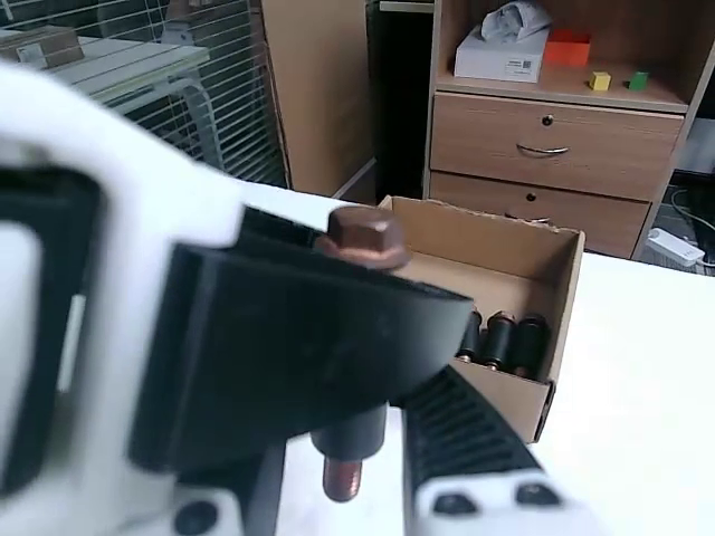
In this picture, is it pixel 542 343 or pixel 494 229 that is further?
pixel 494 229

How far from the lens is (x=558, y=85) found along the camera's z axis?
3.533ft

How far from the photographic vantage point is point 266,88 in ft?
3.551

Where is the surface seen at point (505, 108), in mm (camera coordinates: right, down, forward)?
(296, -342, 1083)

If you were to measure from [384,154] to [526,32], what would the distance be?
62.9 cm

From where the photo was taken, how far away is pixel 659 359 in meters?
0.335

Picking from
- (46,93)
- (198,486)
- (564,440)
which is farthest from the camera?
(564,440)

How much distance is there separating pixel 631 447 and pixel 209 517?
27.8 cm

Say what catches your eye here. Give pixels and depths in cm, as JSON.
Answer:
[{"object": "upright sleeve", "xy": [348, 430], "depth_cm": 12.8}, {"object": "bolt", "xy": [364, 237], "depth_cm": 9.8}]

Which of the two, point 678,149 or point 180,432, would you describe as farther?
point 678,149

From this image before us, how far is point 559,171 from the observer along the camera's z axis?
112.0cm

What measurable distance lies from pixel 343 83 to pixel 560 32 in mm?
547

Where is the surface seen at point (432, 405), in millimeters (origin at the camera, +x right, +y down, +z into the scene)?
(13, 28, 103)

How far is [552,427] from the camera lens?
0.967 feet

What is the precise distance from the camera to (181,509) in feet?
0.240

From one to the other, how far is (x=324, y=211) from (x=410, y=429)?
411mm

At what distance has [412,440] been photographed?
0.094m

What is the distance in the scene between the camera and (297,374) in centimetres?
6.1
